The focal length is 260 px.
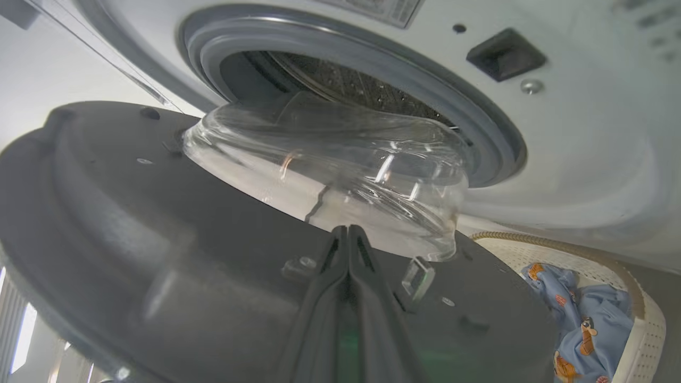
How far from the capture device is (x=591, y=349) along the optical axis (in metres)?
0.305

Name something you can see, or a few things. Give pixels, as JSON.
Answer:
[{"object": "grey gasket", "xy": [479, 133]}, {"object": "bulging clear porthole", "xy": [340, 169]}]

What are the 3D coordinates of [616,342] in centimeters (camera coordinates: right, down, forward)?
(31.5, 17.5, 28.2)

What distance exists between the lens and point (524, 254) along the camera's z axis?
18.16 inches

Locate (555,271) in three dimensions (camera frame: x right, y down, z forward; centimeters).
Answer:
(36.3, 13.9, 43.6)

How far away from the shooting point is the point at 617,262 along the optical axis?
291 mm

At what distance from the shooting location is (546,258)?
16.76 inches

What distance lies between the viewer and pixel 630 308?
290mm

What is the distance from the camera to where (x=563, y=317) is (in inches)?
15.01

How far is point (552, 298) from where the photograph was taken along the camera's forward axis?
16.19 inches

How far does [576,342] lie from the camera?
33.6cm
